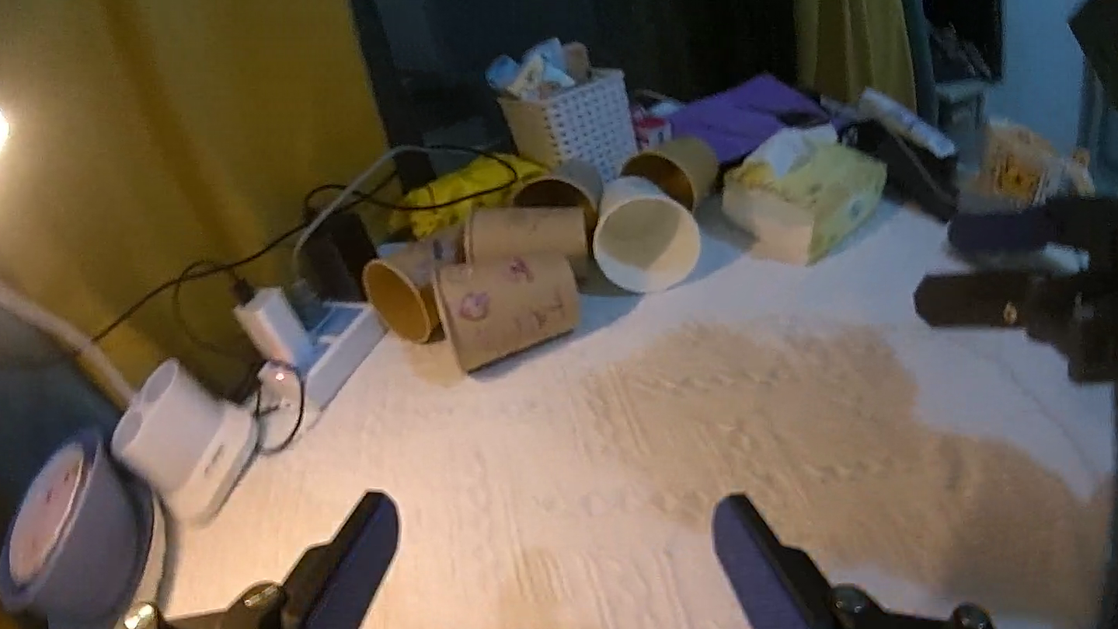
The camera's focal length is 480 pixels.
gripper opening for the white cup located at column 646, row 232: 7.5cm
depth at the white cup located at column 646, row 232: 32.0cm
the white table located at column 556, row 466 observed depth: 25.3cm
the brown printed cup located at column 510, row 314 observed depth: 28.6cm
